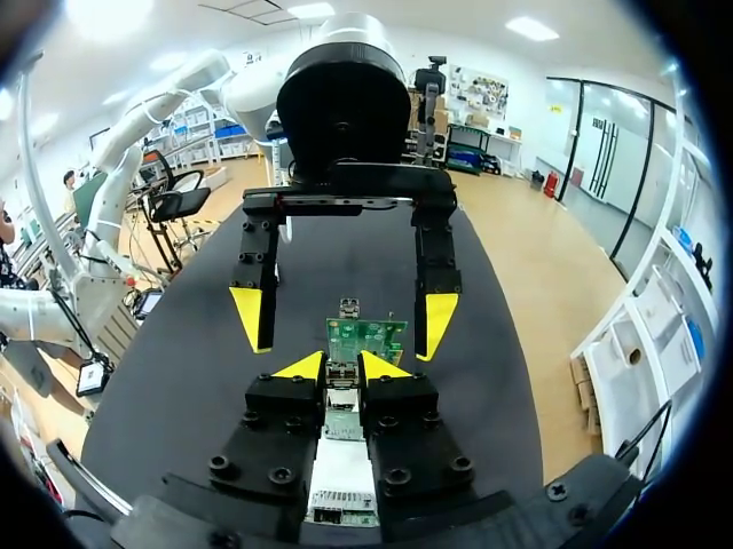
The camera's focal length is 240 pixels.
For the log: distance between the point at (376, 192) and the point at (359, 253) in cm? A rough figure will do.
36 cm
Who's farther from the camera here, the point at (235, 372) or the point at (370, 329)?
the point at (235, 372)
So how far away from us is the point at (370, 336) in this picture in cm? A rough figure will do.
20 cm
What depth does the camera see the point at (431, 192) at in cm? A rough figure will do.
13 cm
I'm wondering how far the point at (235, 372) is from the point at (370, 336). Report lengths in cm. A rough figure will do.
22 cm
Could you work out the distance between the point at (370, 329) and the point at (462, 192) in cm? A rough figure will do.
295 cm
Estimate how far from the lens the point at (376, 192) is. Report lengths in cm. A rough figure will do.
14 cm
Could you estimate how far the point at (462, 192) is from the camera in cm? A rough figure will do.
265 cm
